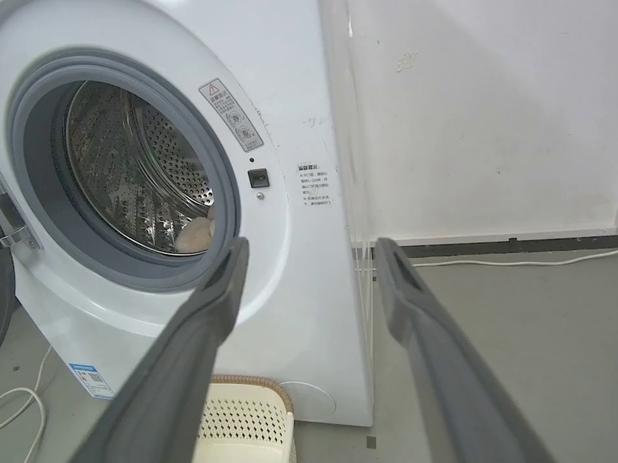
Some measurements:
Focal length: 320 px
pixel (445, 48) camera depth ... 69 cm.
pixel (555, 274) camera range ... 80 cm.
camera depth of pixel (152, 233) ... 60 cm.
